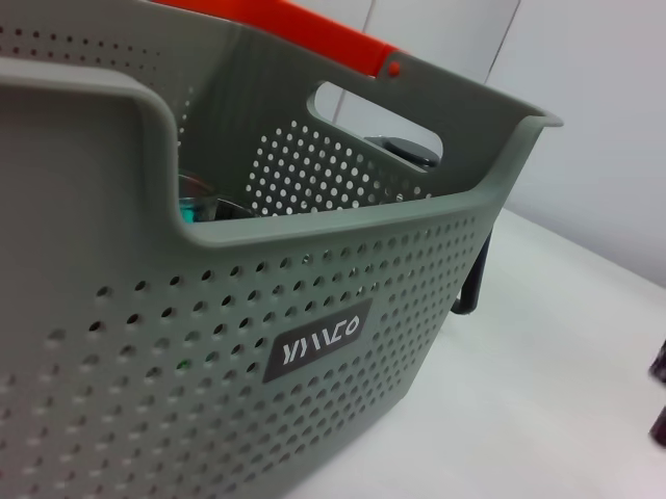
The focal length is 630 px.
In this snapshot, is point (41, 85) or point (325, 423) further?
point (325, 423)

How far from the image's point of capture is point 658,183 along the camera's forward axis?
82.6 centimetres

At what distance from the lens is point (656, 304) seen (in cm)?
74.6

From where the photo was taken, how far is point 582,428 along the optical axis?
44.5 centimetres

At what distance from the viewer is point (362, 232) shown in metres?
0.221

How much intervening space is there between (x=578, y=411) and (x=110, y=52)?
0.401m

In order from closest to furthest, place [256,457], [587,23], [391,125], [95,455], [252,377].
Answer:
1. [95,455]
2. [252,377]
3. [256,457]
4. [391,125]
5. [587,23]

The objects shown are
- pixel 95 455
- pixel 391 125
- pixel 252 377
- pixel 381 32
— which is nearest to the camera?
pixel 95 455

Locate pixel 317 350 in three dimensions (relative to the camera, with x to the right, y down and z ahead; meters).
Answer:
(-0.003, 0.037, 0.243)

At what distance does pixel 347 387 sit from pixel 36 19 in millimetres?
261

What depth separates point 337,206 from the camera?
1.472 ft

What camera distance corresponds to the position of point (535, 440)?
41.4cm

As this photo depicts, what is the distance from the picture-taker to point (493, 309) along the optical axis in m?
0.579

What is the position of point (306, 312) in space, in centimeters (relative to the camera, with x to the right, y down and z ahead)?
(-0.7, 2.1, 22.2)

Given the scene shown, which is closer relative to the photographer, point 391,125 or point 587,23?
point 391,125

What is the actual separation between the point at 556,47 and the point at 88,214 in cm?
85.4

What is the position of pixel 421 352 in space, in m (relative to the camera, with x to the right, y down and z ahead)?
(0.055, 0.057, 0.366)

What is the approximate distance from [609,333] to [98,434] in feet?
1.824

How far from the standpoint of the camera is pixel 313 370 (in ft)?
0.817

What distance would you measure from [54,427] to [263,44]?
0.346 metres

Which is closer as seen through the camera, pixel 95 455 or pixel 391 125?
pixel 95 455

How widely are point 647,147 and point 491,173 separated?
635 millimetres

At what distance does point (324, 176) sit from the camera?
17.76 inches
